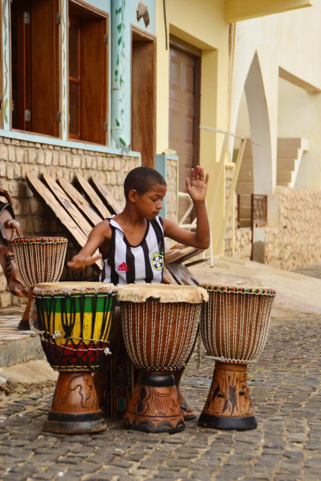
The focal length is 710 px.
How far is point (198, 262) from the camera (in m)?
6.816
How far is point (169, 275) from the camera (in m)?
6.641
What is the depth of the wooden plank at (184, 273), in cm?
683.6
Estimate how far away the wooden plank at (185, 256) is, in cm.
653.9
